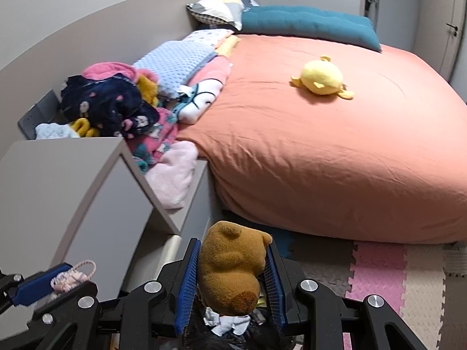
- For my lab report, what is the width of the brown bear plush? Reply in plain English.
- A grasp on the brown bear plush requires a jaw opening of about 2.8 centimeters.
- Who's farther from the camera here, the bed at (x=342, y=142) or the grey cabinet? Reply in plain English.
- As for the bed and the grey cabinet, the farther away is the bed.
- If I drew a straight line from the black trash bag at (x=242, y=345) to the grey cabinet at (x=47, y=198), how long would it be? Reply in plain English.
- The direct distance between the black trash bag and the grey cabinet works out to 76.3 centimeters.
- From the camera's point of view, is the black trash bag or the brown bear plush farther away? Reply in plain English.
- Between the brown bear plush and the black trash bag, the greater distance from the camera belongs to the black trash bag.
